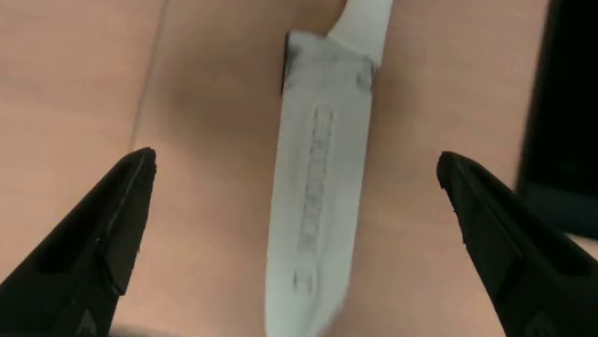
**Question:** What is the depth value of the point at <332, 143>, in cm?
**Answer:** 17.6 cm

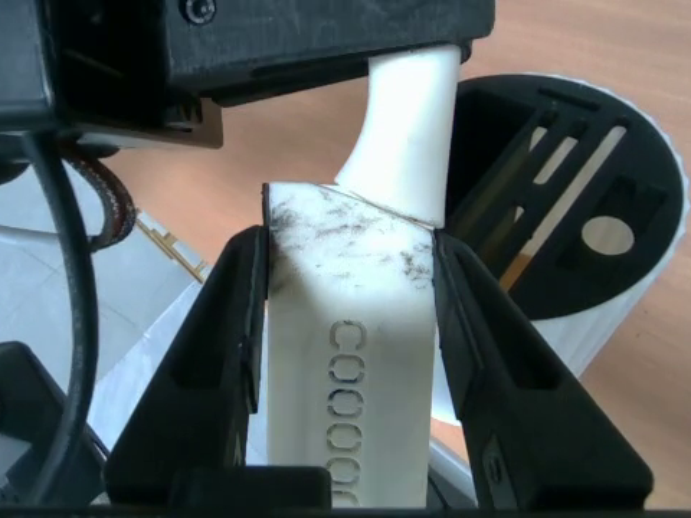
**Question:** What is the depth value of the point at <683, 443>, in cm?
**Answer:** 32.8 cm

